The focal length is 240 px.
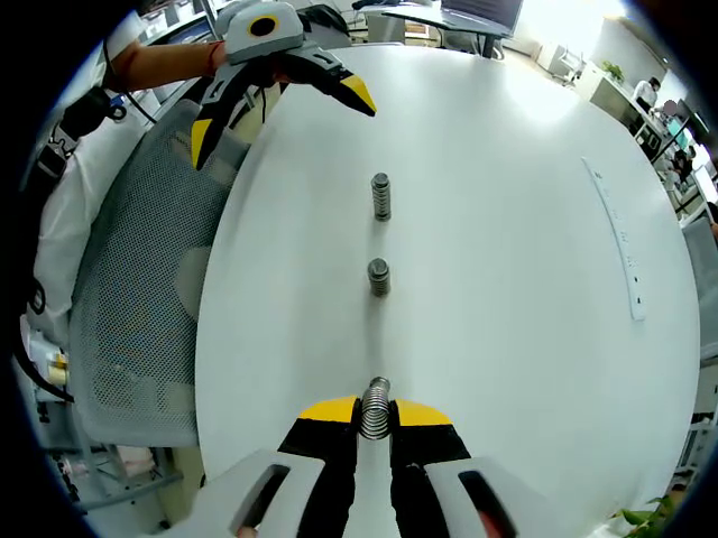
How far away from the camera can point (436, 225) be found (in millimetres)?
226

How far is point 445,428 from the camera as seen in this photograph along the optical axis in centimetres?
7.4

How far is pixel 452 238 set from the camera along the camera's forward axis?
22.1 centimetres

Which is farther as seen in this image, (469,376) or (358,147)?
(358,147)

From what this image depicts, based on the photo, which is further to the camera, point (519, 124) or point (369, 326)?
point (519, 124)

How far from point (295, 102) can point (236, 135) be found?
0.125 meters

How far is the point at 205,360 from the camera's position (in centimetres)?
20.2

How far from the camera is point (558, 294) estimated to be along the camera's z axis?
0.650 ft

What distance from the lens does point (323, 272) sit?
219mm

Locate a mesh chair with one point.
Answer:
(134, 314)

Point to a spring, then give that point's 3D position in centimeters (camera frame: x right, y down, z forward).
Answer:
(377, 404), at (0.3, 5.6, 10.3)

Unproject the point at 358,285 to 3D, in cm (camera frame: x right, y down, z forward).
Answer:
(-1.1, 0.0, 21.4)

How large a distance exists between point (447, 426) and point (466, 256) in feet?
0.572

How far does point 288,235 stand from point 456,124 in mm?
279

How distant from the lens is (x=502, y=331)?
194 mm

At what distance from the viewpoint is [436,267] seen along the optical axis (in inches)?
8.44

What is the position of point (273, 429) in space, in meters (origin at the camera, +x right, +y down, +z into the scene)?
(-0.092, 0.137, 0.181)

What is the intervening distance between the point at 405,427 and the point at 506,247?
0.210 metres

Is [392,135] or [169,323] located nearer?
[169,323]
